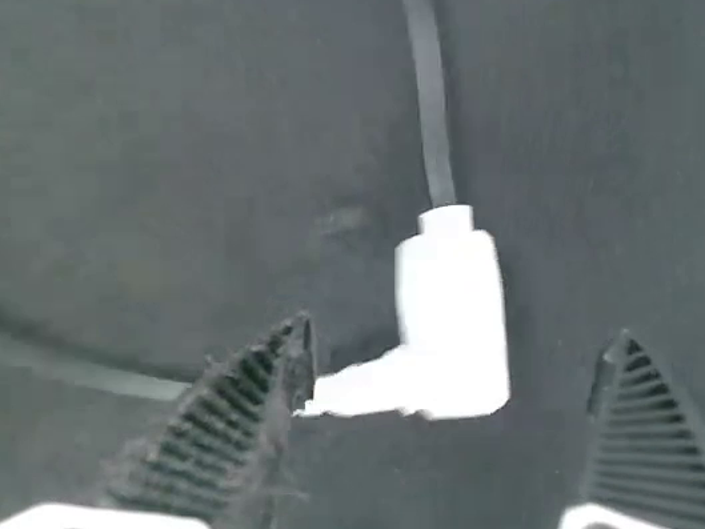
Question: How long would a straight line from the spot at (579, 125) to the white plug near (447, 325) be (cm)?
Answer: 7.4 cm.

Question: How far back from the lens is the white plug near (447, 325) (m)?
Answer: 0.177 m.

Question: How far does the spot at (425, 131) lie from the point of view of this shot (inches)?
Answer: 7.0 in.

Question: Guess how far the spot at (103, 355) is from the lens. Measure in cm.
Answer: 17.3 cm.

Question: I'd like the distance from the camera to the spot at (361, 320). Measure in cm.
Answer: 18.2 cm.

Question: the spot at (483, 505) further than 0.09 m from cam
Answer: Yes.

